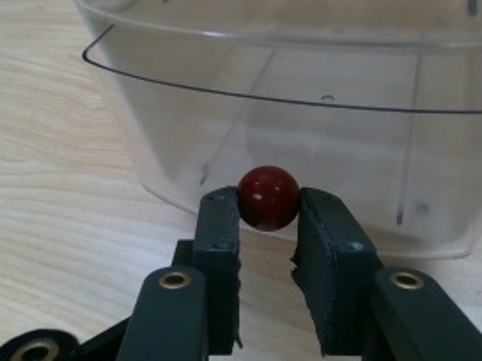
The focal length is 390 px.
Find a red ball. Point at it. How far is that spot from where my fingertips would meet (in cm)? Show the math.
Where the fingertips would meet: pixel (267, 218), depth ~ 11.2 cm
Red ball: pixel (266, 186), depth ~ 10.4 cm
Forward = object depth - fingertip depth = 10.4 - 11.2 = -0.8 cm
Right of the fingertips ~ -0.1 cm
Down from the fingertips ~ -0.9 cm
Straight-line distance = sqrt(forward**2 + right**2 + down**2) = sqrt((-0.8)**2 + (-0.1)**2 + (-0.9)**2) = 1.2 cm
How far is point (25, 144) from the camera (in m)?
0.240
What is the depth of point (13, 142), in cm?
24.3
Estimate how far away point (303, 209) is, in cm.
10.0
